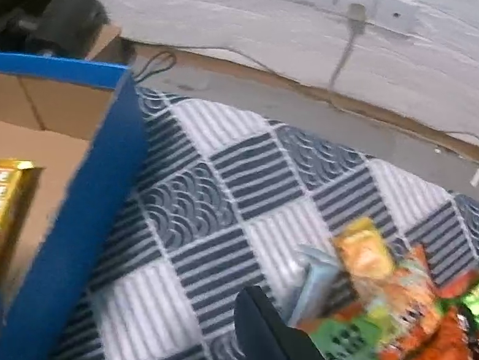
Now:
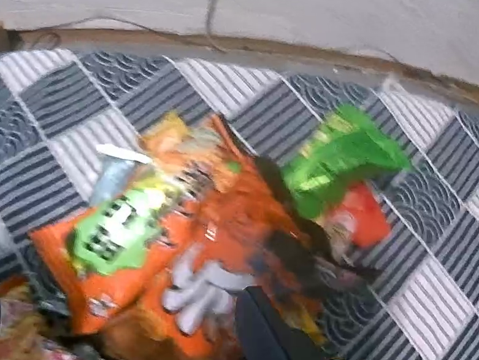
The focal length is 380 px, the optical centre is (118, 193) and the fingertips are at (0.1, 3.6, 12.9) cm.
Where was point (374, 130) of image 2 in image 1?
out of view
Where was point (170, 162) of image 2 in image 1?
[396, 298]
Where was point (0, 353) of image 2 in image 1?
out of view
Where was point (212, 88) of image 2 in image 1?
[395, 197]
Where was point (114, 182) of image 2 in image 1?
[318, 290]
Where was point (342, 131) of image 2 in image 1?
out of view
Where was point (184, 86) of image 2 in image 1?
[372, 189]
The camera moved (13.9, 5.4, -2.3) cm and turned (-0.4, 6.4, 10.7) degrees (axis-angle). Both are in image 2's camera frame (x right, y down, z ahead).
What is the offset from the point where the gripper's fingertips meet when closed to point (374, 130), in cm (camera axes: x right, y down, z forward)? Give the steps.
Same point in image 1: out of view, so can't triangulate
Depth by eye: about 23.7 cm
Right of the camera: about 19.4 cm
Down from the camera: about -4.8 cm
From the fingertips = (right, down, depth) - fingertips = (19.4, -4.8, 23.7) - (0.1, 3.6, 12.9) = (19.3, -8.4, 10.8) cm
Between the fingers? no
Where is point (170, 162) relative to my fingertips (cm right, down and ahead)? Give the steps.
Same point in image 1: (396, 298)
Lens distortion: too large to triangulate
Depth by eye: about 23.7 cm
Right of the camera = (x - centre x) * depth / focal length = (170 - 118) * 23.7 / 380 = 3.2 cm
Down from the camera = (y - centre y) * depth / focal length = (162 - 193) * 23.7 / 380 = -1.9 cm
From the fingertips = (right, down, depth) - fingertips = (3.2, -1.9, 23.7) - (0.1, 3.6, 12.9) = (3.1, -5.5, 10.8) cm
Between the fingers? no
